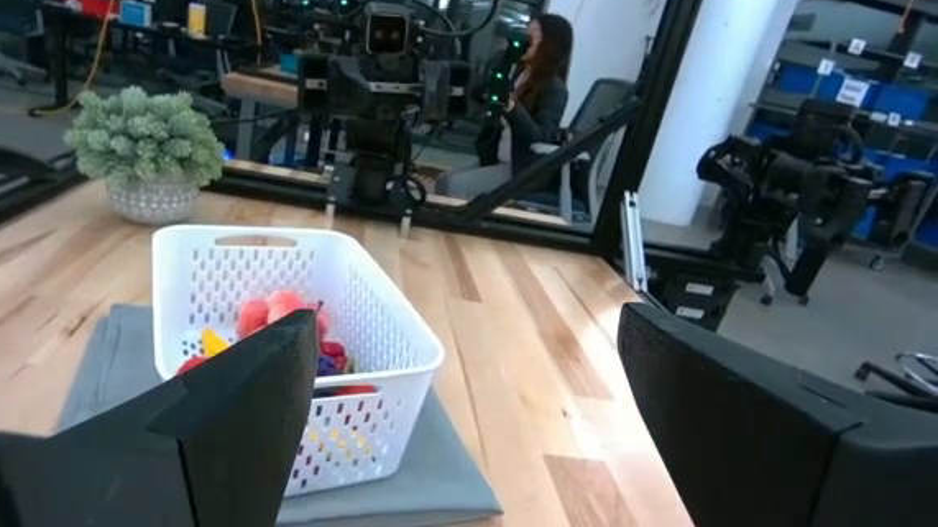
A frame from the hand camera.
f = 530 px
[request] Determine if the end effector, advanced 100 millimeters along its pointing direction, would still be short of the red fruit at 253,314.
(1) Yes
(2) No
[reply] 1
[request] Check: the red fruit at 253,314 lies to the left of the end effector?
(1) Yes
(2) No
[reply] 1
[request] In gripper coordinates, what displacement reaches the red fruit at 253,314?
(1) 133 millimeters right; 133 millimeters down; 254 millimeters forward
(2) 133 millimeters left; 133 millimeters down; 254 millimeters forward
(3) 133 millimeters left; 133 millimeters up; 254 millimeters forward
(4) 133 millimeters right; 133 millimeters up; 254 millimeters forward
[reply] 2
